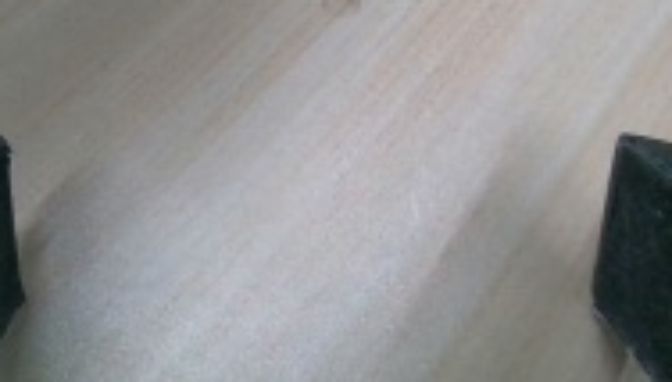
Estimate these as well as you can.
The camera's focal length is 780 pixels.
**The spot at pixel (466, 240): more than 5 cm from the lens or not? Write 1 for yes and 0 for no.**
1

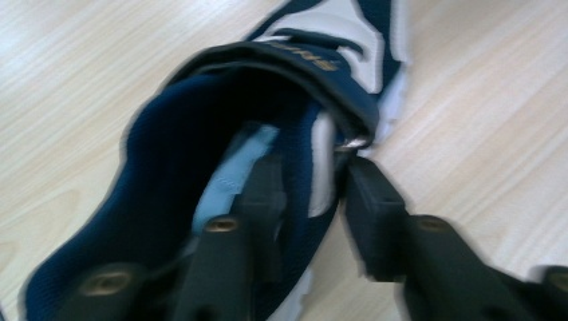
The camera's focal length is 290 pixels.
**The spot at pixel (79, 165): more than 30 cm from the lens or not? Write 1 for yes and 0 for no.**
0

